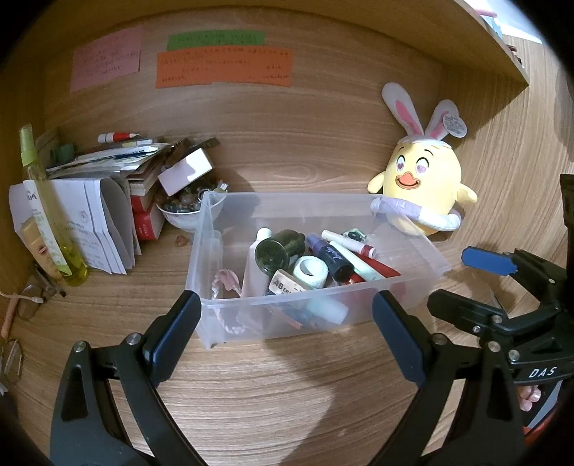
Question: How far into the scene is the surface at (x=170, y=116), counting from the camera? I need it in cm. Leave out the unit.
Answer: 27.1

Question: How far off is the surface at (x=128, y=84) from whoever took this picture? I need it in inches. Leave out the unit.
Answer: 8.4

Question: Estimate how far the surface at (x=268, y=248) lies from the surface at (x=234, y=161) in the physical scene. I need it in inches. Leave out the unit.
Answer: 7.3

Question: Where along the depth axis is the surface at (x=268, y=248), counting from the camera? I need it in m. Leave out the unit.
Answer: 0.231

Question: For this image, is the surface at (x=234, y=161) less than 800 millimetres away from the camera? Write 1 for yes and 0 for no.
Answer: 1

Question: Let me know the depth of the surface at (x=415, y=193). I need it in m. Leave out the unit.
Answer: 0.301

